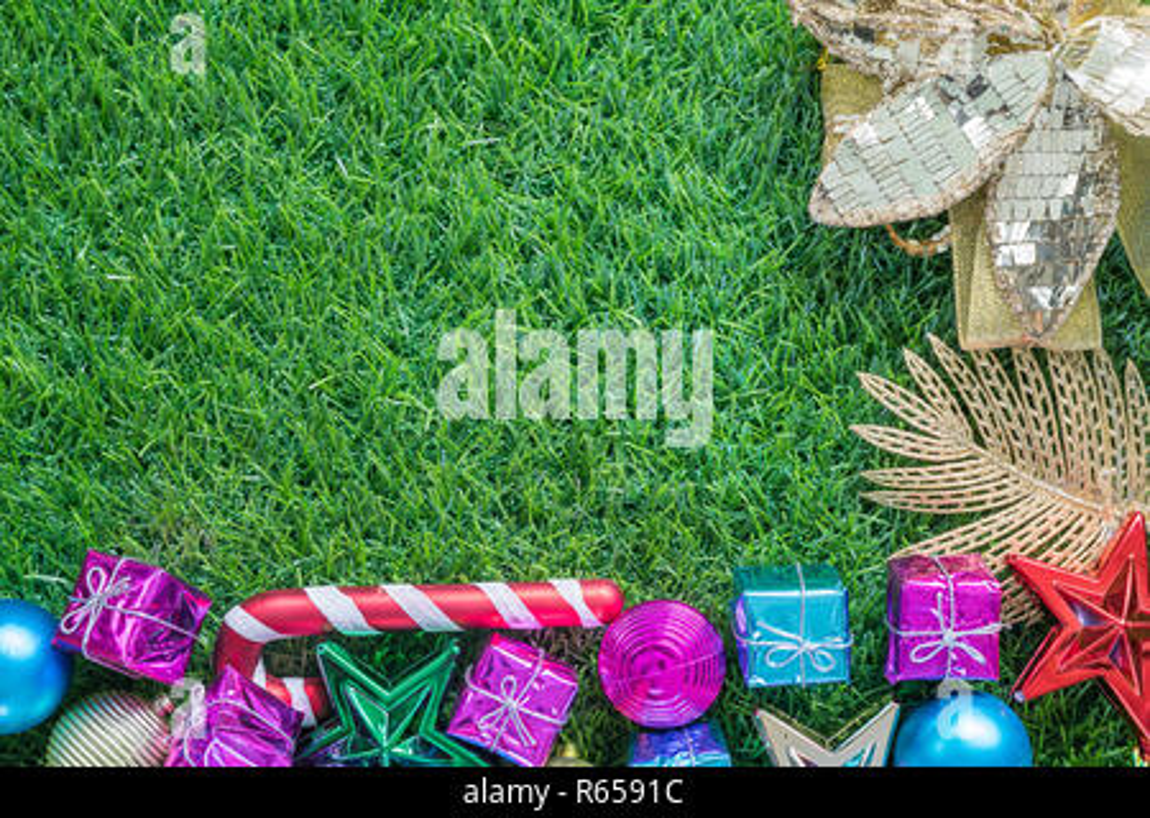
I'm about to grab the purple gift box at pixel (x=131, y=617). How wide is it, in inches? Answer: 1.2 inches
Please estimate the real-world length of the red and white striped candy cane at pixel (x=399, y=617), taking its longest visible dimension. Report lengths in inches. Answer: 4.6 inches
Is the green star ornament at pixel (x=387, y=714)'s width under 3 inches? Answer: yes
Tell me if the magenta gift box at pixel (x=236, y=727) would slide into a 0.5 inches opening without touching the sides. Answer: no
